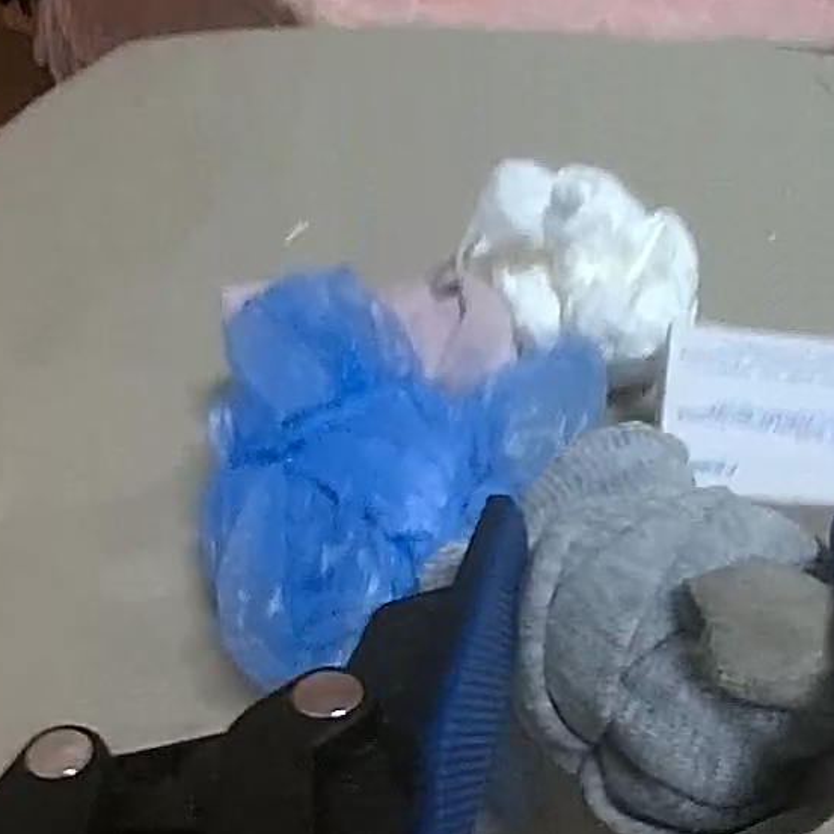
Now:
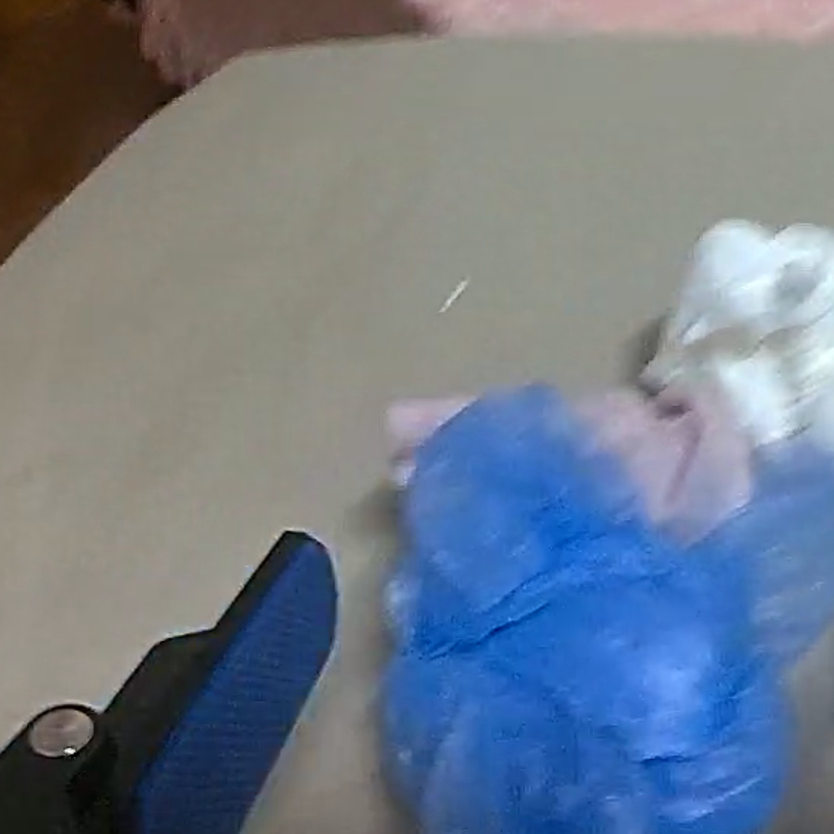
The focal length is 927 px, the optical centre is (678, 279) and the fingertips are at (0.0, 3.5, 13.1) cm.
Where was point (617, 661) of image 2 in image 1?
[380, 459]
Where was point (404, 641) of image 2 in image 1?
[221, 461]
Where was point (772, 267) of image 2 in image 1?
[547, 191]
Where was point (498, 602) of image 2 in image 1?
[292, 418]
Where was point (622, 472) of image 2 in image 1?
[404, 334]
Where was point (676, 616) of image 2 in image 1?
[433, 434]
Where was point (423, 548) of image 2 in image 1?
[238, 381]
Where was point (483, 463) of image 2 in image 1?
[289, 314]
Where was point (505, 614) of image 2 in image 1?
[298, 431]
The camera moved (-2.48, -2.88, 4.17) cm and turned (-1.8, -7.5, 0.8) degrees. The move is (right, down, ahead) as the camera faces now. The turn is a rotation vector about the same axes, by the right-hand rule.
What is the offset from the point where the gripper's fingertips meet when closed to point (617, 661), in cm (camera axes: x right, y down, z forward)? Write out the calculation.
Match in image 1: (380, 459)
Lens distortion: large, but it mostly cancels out here
Without the rotation = (380, 459) rotated by (1.8, 7.5, -0.8) degrees = (513, 427)
Disparity in y = 427 - 661 = -234 px
Pixels from centre = 427 - 279 = 148 px
Depth = (focal length × move down - pixels from centre × move ahead) / disparity = (927 × (-2.88) - 148 × 4.17) / (-234) = (-2669.76 - 617.16) / (-234) = -3286.92 / (-234) = 14.0 cm
Right of the camera ≈ -1.0 cm
Down from the camera ≈ 6.2 cm
From the fingertips = (right, down, depth) - fingertips = (-1.0, 6.2, 14.0) - (0.0, 3.5, 13.1) = (-1.0, 2.7, 0.9) cm
Would the fingertips close on that exact spot? no
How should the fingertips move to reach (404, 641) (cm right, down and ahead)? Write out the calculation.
Match in image 1: (221, 461)
Lens distortion: large, but it mostly cancels out here
Without the rotation = (221, 461) rotated by (1.8, 7.5, -0.8) degrees = (368, 427)
Disparity in y = 427 - 641 = -214 px
Pixels from centre = 427 - 279 = 148 px
Depth = (focal length × move down - pixels from centre × move ahead) / disparity = (927 × (-2.88) - 148 × 4.17) / (-214) = (-2669.76 - 617.16) / (-214) = -3286.92 / (-214) = 15.4 cm
Right of the camera ≈ -5.0 cm
Down from the camera ≈ 6.6 cm
From the fingertips = (right, down, depth) - fingertips = (-5.0, 6.6, 15.4) - (0.0, 3.5, 13.1) = (-5.0, 3.1, 2.3) cm
Would the fingertips close on that exact spot? no
